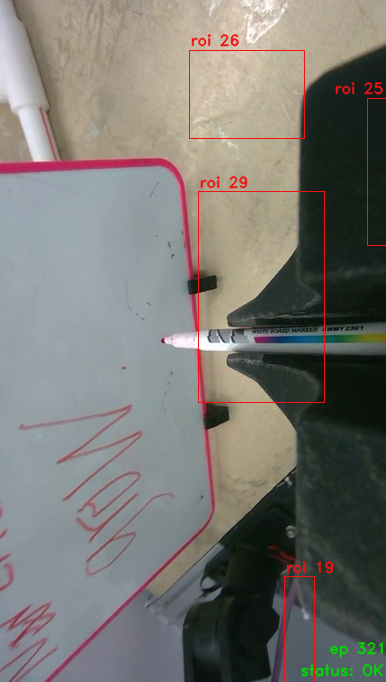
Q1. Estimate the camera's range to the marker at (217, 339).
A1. 0.146 m

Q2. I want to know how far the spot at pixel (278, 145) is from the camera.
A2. 0.279 m

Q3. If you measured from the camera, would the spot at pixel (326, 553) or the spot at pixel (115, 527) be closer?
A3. The spot at pixel (326, 553)

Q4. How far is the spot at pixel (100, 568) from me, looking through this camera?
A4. 0.322 m

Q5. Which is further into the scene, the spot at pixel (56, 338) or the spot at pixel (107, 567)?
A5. The spot at pixel (107, 567)

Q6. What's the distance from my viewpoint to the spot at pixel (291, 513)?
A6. 0.418 m

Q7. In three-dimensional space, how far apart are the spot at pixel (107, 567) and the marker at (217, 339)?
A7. 0.299 m

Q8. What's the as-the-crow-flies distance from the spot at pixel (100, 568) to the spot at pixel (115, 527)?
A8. 0.040 m

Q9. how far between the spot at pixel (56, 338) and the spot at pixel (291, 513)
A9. 0.347 m

